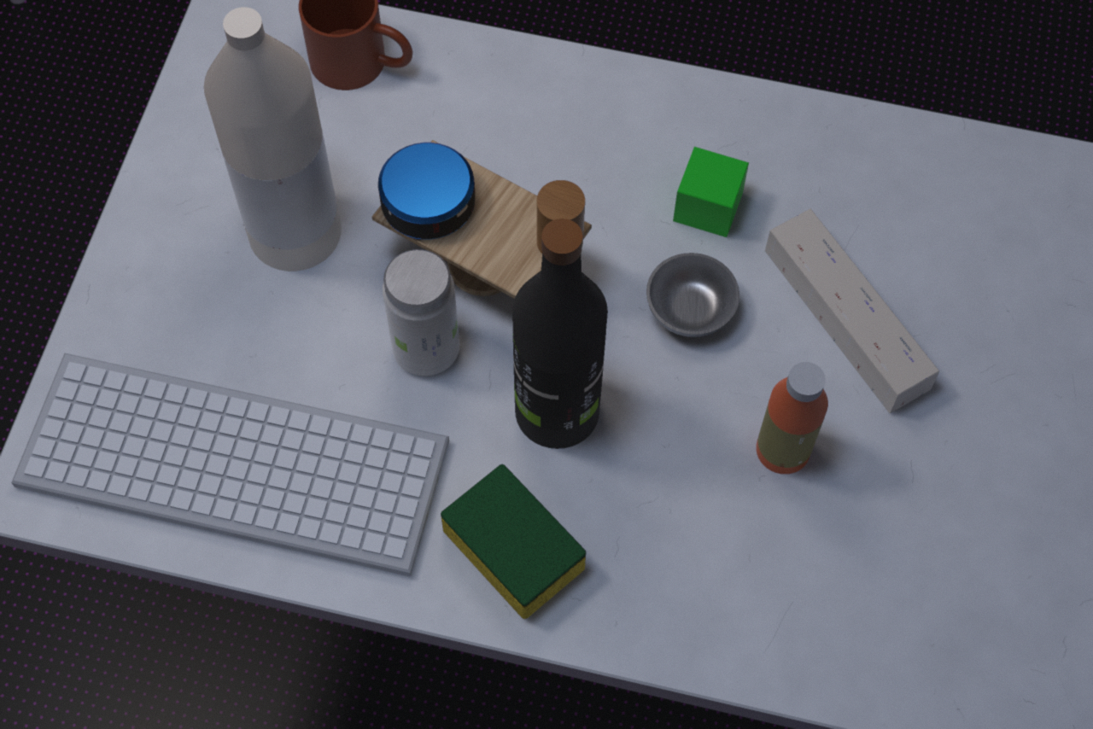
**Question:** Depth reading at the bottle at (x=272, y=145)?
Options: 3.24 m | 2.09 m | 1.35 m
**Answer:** 1.35 m

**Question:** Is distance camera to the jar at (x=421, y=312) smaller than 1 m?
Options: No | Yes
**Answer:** No

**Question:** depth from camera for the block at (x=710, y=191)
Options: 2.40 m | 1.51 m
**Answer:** 1.51 m

